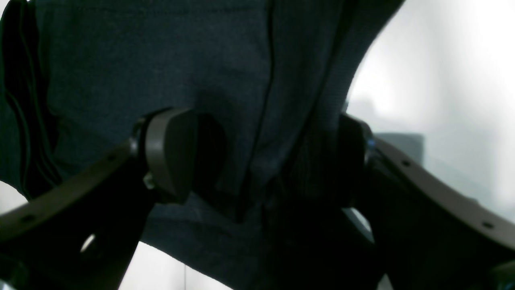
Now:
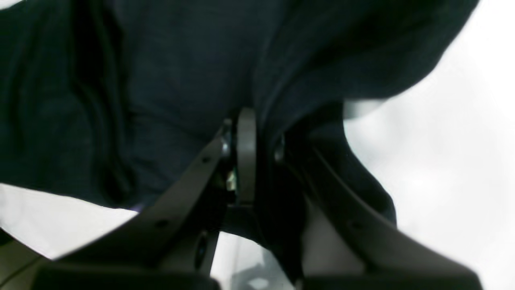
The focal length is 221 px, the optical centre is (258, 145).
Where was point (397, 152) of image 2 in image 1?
hidden
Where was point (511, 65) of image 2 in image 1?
out of view
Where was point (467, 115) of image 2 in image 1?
[470, 54]
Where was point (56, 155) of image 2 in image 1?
[2, 155]
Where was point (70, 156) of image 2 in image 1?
[10, 156]
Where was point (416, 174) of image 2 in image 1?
hidden
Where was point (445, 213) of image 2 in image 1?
hidden
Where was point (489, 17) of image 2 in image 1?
out of view
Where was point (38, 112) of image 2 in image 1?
out of view
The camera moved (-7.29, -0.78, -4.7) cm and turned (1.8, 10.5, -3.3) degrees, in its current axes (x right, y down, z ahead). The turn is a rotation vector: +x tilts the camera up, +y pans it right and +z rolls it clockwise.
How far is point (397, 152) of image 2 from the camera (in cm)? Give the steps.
In image 1: hidden, so can't triangulate
Estimated depth ≈ 16.0 cm
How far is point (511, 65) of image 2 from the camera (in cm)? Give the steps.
In image 1: out of view, so can't triangulate
Estimated depth ≈ 13.6 cm
